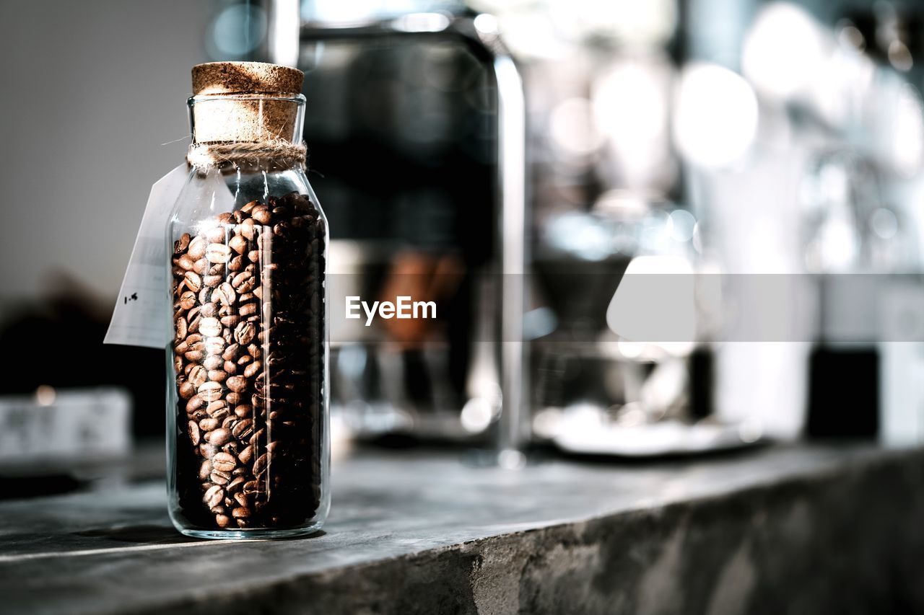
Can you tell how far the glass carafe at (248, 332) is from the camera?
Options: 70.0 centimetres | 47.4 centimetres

70.0 centimetres

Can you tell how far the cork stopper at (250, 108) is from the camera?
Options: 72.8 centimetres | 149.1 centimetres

72.8 centimetres

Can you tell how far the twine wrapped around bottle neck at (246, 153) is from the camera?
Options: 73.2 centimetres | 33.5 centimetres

73.2 centimetres

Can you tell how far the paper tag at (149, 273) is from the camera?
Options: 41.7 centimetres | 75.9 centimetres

75.9 centimetres

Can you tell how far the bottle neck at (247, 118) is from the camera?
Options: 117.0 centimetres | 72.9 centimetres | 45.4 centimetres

72.9 centimetres

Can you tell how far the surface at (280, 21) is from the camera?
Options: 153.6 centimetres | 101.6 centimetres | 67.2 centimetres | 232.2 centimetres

101.6 centimetres

